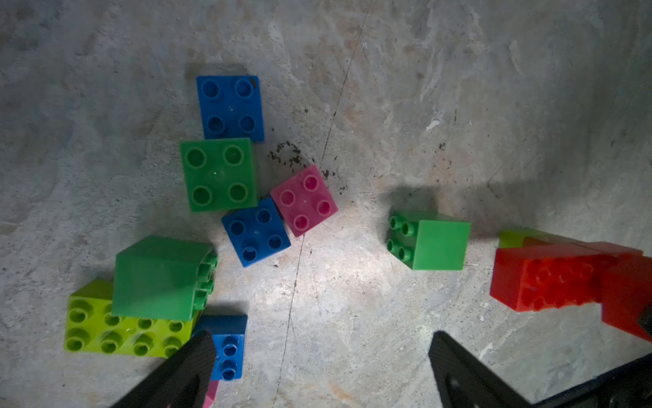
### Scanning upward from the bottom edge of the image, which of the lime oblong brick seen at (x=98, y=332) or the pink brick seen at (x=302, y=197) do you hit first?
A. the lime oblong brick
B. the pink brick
A.

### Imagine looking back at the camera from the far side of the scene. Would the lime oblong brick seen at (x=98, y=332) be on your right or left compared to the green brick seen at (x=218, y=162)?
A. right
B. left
A.

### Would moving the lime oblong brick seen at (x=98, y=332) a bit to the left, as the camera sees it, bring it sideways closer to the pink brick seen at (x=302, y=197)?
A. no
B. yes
A.

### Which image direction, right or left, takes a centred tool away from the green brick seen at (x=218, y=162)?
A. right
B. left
A.

